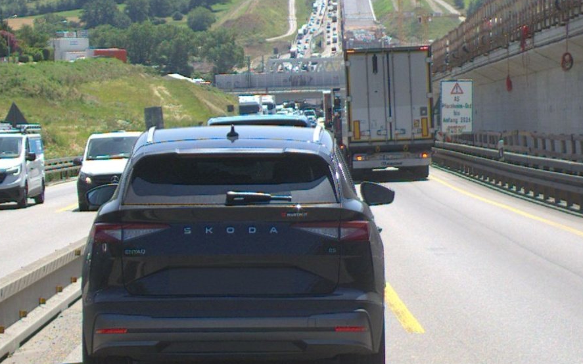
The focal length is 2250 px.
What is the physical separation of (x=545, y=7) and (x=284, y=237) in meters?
62.6

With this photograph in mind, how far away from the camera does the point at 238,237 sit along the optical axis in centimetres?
1242

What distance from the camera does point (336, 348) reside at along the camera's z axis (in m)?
12.5

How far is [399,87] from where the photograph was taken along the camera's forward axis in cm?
6691

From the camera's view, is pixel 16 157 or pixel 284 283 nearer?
pixel 284 283

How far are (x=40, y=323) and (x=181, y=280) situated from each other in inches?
200

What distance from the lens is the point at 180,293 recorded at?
491 inches

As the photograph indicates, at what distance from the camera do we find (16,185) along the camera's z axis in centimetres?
5767

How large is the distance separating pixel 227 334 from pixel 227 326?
0.18 feet

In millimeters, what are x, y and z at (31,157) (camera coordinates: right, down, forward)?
(-6704, -628, 58113)

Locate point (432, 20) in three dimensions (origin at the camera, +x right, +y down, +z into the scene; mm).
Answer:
(4186, -4781, 66816)

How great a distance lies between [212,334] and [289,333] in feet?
1.40

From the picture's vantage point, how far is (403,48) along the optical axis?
66633mm

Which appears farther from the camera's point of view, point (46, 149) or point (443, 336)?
point (46, 149)

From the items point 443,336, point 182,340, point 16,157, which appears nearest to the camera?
point 182,340

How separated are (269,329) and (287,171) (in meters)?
0.93

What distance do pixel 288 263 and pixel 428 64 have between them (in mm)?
54673

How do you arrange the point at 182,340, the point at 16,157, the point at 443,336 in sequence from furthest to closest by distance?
the point at 16,157, the point at 443,336, the point at 182,340

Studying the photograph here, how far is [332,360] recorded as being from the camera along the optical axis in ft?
41.4

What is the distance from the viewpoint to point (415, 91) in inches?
2635

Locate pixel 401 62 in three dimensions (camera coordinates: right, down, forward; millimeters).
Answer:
(3287, -3534, 66896)

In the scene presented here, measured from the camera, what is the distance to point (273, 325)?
40.6 feet

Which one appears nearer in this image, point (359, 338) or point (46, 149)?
point (359, 338)
